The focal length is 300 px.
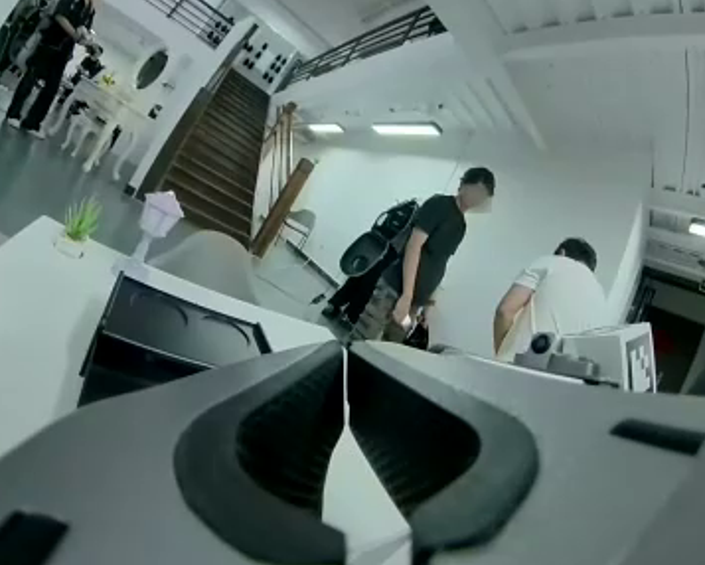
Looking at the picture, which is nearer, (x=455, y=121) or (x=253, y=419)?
(x=253, y=419)

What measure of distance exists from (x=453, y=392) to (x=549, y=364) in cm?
19.1

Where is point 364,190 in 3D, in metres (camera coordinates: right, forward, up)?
(0.161, 3.705, 1.171)

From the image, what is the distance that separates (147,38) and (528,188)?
19.715 ft

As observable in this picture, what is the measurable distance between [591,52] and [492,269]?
177.7 centimetres

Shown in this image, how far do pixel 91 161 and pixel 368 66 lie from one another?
119.94 inches

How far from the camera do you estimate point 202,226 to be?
2.769 m

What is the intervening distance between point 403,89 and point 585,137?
191.7 cm

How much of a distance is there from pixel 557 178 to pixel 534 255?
730 millimetres

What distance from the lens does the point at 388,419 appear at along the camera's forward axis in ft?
0.301

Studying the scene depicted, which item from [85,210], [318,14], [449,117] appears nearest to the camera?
[85,210]

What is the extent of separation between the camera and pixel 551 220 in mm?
2205

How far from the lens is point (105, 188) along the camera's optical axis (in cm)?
197.7

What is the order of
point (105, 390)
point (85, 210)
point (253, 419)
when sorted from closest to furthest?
point (253, 419)
point (105, 390)
point (85, 210)

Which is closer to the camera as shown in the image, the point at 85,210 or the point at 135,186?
the point at 85,210

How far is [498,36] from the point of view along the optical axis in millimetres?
1475

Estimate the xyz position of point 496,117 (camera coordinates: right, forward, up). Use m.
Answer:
(1.475, 2.496, 1.558)

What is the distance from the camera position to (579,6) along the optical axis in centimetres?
98.2

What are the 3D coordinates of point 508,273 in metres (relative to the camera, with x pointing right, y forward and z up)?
(1.288, 2.368, 0.028)

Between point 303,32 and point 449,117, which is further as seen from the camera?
point 303,32

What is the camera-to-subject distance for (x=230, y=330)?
1.442ft

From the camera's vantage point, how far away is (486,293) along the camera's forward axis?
8.048 ft

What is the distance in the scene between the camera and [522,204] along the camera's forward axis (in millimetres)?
2395
